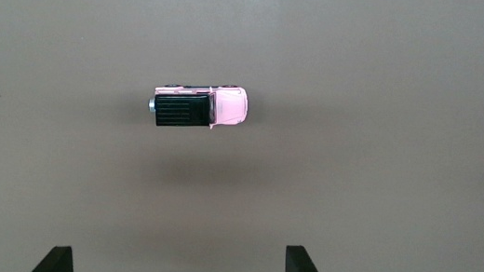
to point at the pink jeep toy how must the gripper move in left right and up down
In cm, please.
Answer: Left 2.2 centimetres, up 4.7 centimetres.
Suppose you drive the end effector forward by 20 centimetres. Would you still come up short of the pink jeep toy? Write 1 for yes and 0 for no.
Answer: 1
